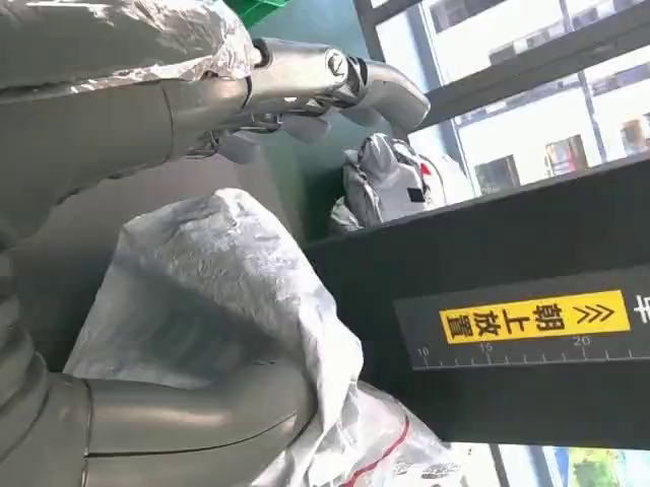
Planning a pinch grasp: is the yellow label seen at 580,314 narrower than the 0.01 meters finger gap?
No.
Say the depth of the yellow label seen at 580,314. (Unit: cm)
23.1
